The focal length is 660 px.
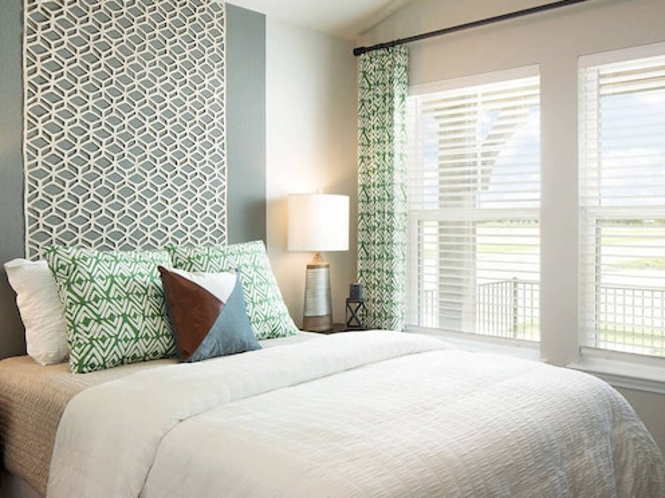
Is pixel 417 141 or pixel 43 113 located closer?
pixel 43 113

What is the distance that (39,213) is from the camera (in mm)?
2902

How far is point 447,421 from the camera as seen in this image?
6.02 ft

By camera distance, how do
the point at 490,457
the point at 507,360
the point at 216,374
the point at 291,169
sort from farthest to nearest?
the point at 291,169 → the point at 507,360 → the point at 216,374 → the point at 490,457

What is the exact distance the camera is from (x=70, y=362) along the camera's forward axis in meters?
2.50

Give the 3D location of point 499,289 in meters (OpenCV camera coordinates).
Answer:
(0.96, 0.24, 3.80)

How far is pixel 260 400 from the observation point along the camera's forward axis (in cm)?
200

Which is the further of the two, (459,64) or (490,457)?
(459,64)

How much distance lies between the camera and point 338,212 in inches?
151

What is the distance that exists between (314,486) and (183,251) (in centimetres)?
185

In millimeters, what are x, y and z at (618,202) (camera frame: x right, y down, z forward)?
(1432, -231, 3277)

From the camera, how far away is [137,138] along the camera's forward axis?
3251 mm

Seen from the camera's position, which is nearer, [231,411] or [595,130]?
[231,411]

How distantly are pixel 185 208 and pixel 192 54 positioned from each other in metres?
0.80

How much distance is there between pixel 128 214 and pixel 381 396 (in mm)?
1735

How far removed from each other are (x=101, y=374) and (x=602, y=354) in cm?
241

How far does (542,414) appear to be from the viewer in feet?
6.50

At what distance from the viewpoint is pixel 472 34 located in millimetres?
3810

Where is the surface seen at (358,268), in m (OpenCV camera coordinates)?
(0.17, 0.13, 4.26)

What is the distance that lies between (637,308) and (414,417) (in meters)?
1.87

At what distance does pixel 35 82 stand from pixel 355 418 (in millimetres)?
2084

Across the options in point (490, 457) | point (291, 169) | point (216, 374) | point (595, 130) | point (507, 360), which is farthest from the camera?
point (291, 169)

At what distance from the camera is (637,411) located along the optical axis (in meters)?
3.13
